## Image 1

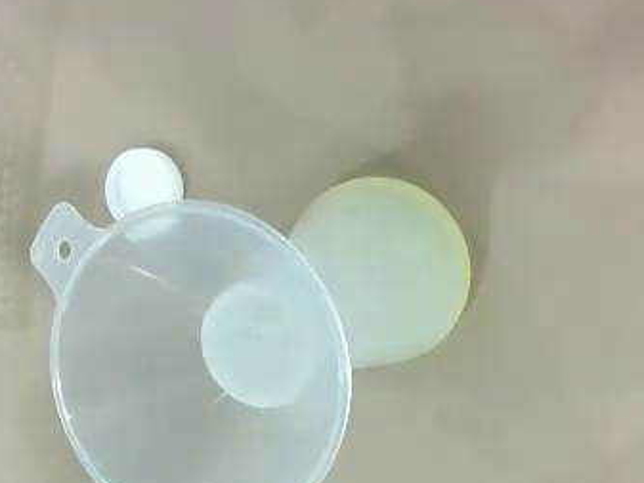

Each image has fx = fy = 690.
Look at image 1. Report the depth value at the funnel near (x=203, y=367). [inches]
9.8 inches
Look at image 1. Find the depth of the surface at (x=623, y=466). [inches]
14.0 inches
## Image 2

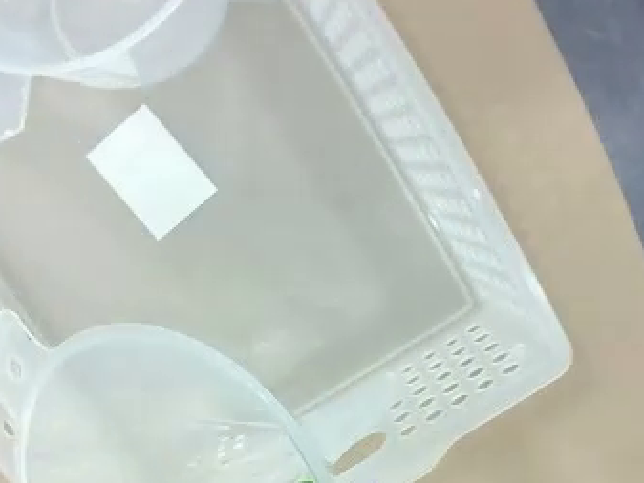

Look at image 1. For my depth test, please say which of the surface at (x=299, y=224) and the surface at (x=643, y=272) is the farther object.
The surface at (x=299, y=224)
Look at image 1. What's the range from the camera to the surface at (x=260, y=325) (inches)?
9.5 inches
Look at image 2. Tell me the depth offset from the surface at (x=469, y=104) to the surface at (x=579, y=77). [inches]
33.2 inches
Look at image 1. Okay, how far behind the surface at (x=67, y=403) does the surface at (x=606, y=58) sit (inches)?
5.1 inches
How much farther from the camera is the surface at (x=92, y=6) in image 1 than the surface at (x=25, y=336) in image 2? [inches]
5.5 inches
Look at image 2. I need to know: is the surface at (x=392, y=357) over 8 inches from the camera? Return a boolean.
True
